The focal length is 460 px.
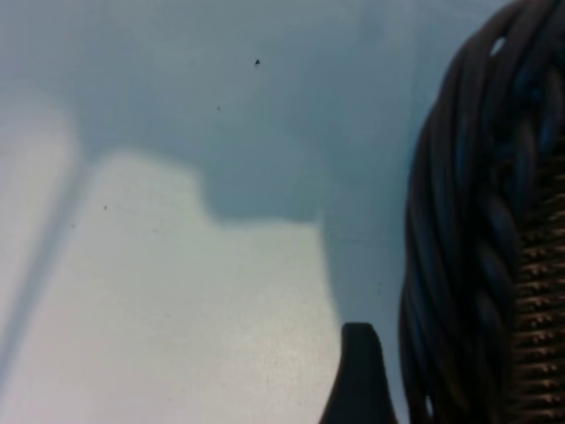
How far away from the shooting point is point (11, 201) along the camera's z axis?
15.0cm

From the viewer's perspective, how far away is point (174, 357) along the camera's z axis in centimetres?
16.0

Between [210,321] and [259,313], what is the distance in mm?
17

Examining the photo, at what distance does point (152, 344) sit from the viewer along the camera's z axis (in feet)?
0.526

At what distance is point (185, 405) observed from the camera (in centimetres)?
16.4

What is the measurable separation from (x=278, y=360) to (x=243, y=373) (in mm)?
13

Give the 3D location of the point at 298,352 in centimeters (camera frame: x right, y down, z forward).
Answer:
(0.4, 5.4, 16.2)

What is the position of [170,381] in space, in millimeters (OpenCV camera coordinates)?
(-41, 64, 162)

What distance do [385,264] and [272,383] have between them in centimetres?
5.9

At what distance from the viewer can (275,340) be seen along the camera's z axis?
0.161m

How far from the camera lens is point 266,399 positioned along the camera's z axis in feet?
0.538

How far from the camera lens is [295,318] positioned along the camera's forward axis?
16.0 cm

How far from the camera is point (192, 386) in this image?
0.533ft

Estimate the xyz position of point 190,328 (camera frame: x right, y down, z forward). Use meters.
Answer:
(-0.034, 0.044, 0.159)

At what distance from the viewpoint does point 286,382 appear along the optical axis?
0.536ft
